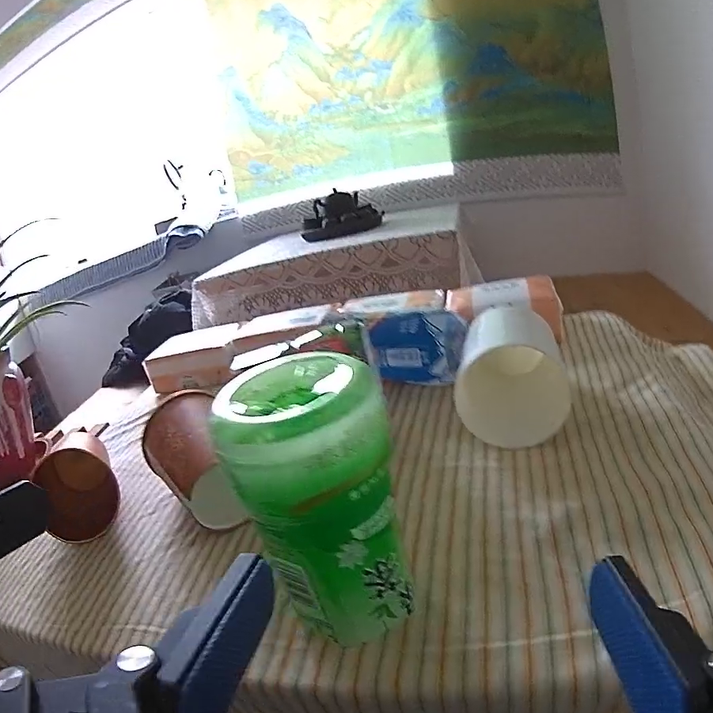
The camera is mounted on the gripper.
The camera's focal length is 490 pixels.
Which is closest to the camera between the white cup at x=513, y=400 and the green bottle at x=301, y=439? The green bottle is closer.
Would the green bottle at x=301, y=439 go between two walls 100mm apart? yes
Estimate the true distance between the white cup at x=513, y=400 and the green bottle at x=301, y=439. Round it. About 7in, straight-line.
